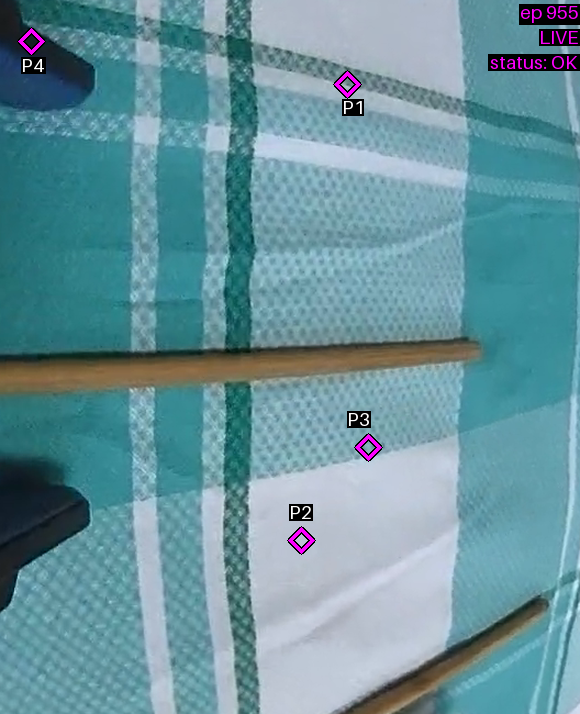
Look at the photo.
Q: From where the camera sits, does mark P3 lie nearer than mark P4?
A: No
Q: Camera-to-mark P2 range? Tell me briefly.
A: The depth is 161 mm.
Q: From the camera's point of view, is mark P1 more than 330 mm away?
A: No
